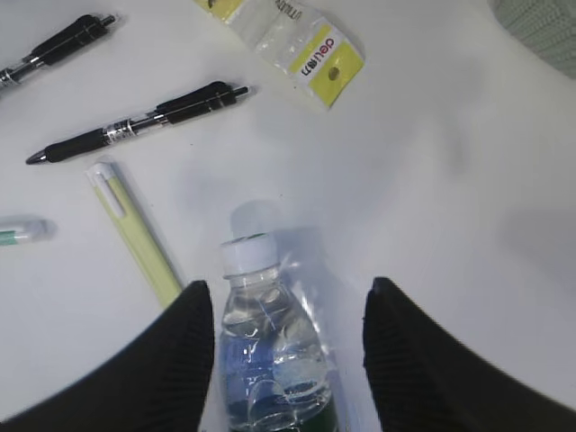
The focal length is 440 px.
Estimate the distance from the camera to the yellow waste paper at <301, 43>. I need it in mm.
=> 256 millimeters
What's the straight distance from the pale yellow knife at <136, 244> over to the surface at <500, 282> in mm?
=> 222 millimeters
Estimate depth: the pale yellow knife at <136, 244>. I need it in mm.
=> 275 millimeters
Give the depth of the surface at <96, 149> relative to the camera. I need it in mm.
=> 284 millimeters
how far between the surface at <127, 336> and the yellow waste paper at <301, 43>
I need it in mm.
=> 213 millimeters
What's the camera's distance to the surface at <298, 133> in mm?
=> 271 millimeters
